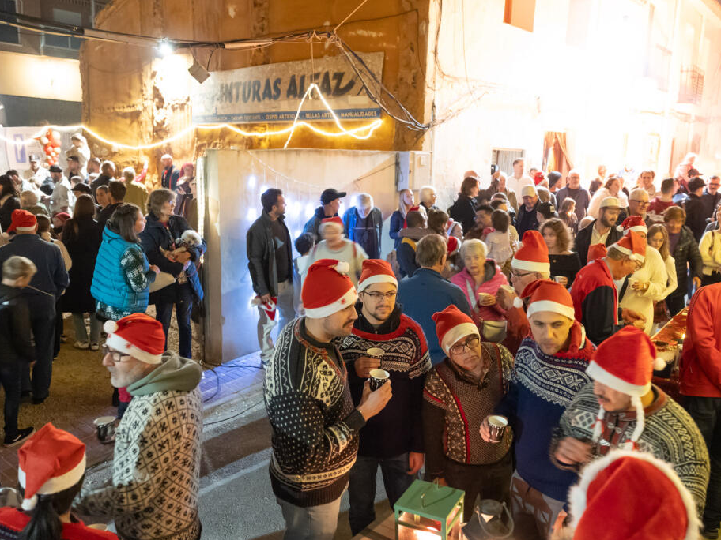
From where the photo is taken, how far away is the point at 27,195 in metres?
6.74

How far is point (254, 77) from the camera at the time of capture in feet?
47.1

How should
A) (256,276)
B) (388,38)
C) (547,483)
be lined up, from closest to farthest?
1. (547,483)
2. (256,276)
3. (388,38)

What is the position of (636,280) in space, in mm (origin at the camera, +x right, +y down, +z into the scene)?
(2658, 104, 5427)

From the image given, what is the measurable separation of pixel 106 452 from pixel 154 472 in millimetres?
3241

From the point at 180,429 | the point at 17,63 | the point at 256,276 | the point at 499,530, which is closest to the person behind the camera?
the point at 499,530

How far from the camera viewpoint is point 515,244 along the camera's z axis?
7.03 m

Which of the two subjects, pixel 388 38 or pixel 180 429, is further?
pixel 388 38

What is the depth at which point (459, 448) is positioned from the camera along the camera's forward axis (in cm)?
319

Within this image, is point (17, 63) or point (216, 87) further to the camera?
point (17, 63)

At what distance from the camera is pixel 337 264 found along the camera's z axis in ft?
9.86

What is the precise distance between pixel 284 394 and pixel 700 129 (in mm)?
25797

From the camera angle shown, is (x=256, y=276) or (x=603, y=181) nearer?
(x=256, y=276)

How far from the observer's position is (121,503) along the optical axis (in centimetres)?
239

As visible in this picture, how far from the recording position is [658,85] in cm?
1808

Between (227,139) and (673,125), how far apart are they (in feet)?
50.8

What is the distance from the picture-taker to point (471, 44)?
11.1 m

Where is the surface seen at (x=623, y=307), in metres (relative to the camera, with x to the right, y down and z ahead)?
(2.57, 0.37, 5.51)

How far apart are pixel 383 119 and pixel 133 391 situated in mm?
9521

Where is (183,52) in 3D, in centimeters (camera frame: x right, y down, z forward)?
(-508, -627, 1667)

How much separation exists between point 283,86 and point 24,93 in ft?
70.3

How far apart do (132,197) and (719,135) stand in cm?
2661

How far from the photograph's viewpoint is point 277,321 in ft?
24.4
